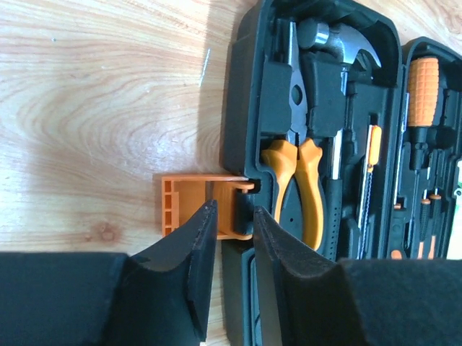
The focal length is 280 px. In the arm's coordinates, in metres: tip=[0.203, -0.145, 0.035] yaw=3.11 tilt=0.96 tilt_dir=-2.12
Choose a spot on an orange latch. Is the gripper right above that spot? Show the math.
Orange latch: at (185, 205)
Going straight down, the gripper lands at: (233, 210)
Error right in the picture ≈ -0.018 m
Error up in the picture ≈ 0.000 m
Picture right, in the arm's axes = (cos(yaw), sin(yaw)) = (cos(3.11), sin(3.11)) = (-1.000, 0.032)
Picture up, in the arm's axes = (-sin(yaw), cos(yaw)) = (-0.032, -1.000)
Move = error right * picture right + error up * picture up = -0.018 * (-1.000, 0.032) + 0.000 * (-0.032, -1.000) = (0.018, -0.001) m
Goal = tip + move = (0.203, -0.145) + (0.018, -0.001) = (0.221, -0.146) m
Distance to move = sqrt(0.018^2 + (-0.001)^2) = 0.018 m
Lined up (within 0.02 m)? 0.018 < 0.02, so yes
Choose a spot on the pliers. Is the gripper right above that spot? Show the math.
Pliers: at (300, 181)
Going straight down, the gripper lands at: (233, 210)
Error right in the picture ≈ 0.057 m
Error up in the picture ≈ 0.013 m
Picture right, in the arm's axes = (cos(yaw), sin(yaw)) = (cos(3.11), sin(3.11)) = (-1.000, 0.032)
Picture up, in the arm's axes = (-sin(yaw), cos(yaw)) = (-0.032, -1.000)
Move = error right * picture right + error up * picture up = 0.057 * (-1.000, 0.032) + 0.013 * (-0.032, -1.000) = (-0.057, -0.011) m
Goal = tip + move = (0.203, -0.145) + (-0.057, -0.011) = (0.146, -0.156) m
Distance to move = sqrt((-0.057)^2 + (-0.011)^2) = 0.058 m
Lined up (within 0.02 m)? 0.058 >= 0.02, so no
